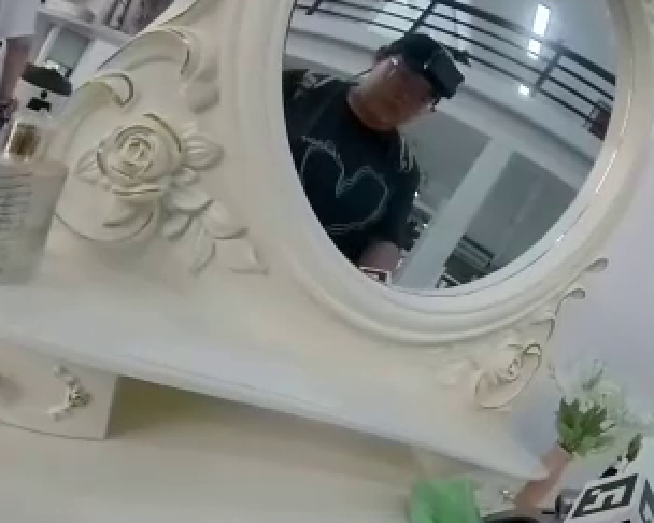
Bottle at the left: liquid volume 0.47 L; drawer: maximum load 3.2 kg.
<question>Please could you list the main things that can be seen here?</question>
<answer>In view are an oval mirror reflecting a person, a carved cream dressing table with a small drawer, a bottle, white flowers with leaves, a bright green item and a black and white patterned object.</answer>
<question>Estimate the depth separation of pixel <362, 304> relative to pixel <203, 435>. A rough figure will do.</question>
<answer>About 7cm.</answer>
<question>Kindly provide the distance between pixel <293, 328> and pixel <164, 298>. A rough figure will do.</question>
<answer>I get 13cm.</answer>
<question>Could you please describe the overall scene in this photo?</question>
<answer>The photo shows a tilted view of a cream-coloured dressing table with carved roses and an oval mirror. A person in a dark cap and a black top with a heart outline is reflected in the mirror. Around the table are a bottle, some white flowers with green leaves and a bright green item near the bottom edge.</answer>
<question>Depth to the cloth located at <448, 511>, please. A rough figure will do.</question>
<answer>I'd say 24cm.</answer>
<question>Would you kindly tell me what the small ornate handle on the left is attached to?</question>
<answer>The front of a small drawer</answer>
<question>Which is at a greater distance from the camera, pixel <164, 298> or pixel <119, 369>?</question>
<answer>Pixel <164, 298> is further.</answer>
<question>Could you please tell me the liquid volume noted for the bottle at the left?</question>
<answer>The liquid volume noted for the bottle is 0.47 L.</answer>
